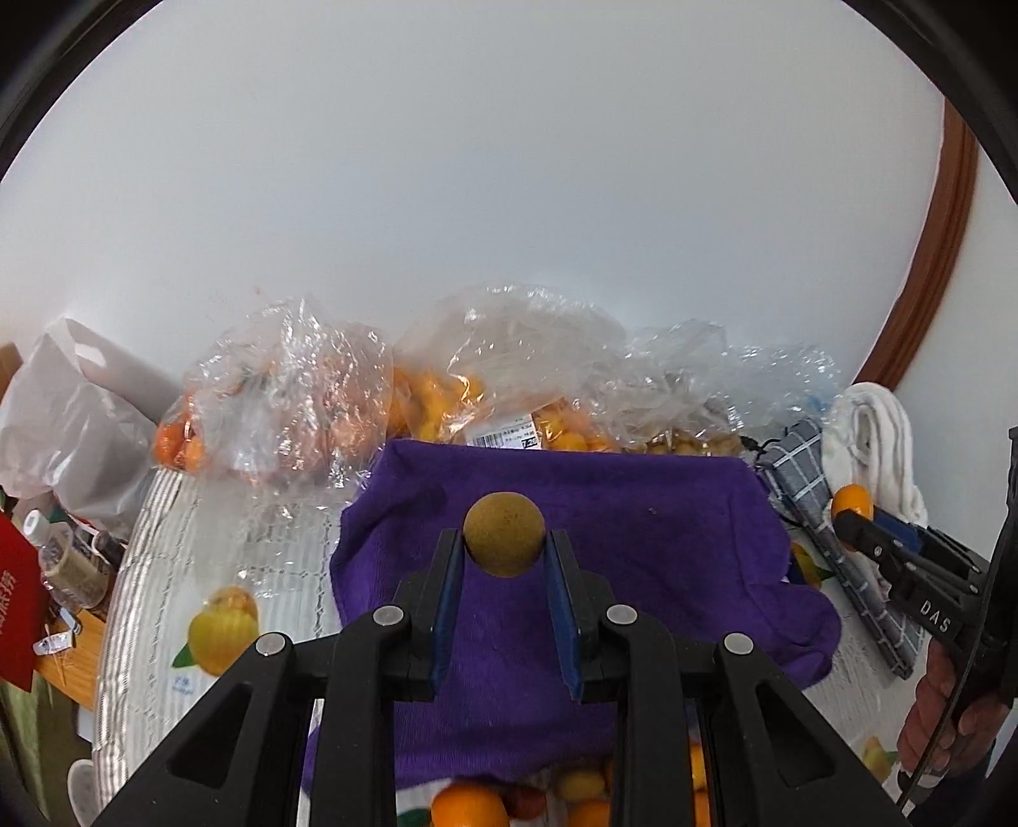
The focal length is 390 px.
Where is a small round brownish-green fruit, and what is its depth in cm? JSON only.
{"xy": [503, 536], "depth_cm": 11.2}
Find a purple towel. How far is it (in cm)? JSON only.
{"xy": [636, 546], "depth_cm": 28.3}
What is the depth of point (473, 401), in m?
0.299
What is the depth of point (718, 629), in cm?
23.5
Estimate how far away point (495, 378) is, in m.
0.304
